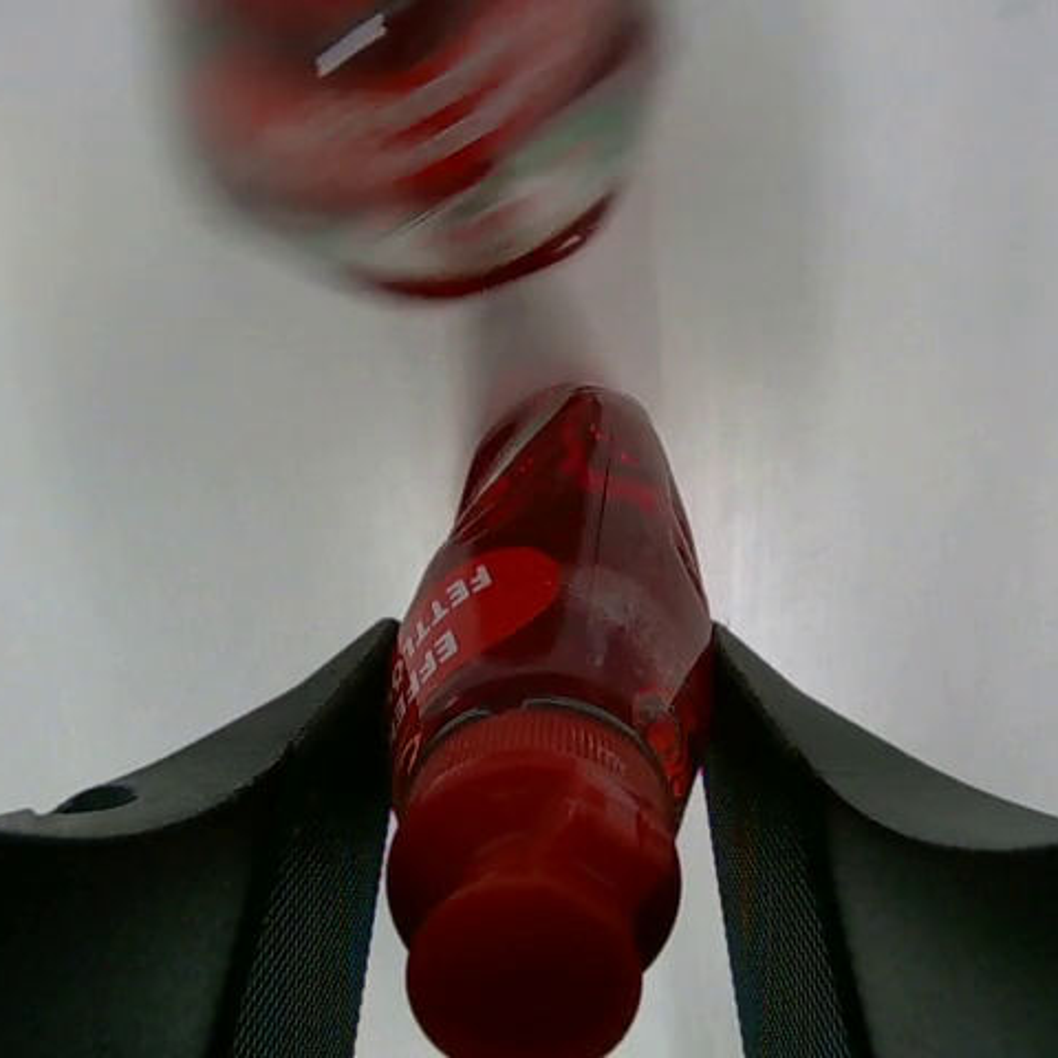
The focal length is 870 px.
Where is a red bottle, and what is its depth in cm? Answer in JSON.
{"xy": [547, 682], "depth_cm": 10.0}
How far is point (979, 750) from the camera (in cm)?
29.1
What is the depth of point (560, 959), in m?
0.081
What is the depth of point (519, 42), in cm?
10.1
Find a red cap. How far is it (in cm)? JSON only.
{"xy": [534, 860], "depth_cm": 8.2}
